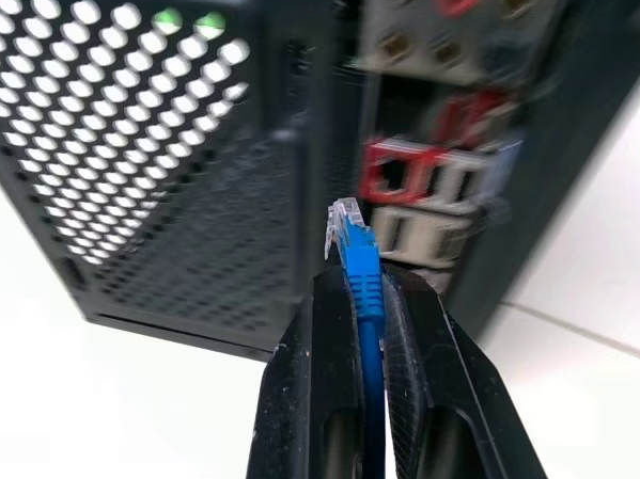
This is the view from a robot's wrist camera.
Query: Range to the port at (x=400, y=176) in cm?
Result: 12.2 cm.
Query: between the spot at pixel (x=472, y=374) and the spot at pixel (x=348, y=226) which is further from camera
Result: The spot at pixel (x=348, y=226).
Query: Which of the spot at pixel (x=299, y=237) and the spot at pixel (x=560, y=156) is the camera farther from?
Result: The spot at pixel (x=299, y=237).
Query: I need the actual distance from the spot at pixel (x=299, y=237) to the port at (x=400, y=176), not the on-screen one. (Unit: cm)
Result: 4.2 cm.
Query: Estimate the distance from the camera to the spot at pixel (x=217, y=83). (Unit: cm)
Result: 11.0 cm.
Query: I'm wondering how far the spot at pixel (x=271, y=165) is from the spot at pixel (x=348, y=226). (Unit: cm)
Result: 3.5 cm.
